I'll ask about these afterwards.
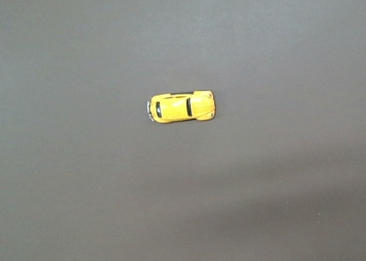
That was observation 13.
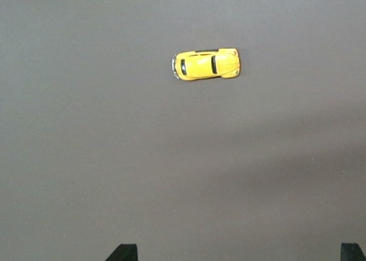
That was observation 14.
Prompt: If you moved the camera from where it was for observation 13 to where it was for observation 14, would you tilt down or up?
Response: down

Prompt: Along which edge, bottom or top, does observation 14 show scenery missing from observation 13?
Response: bottom

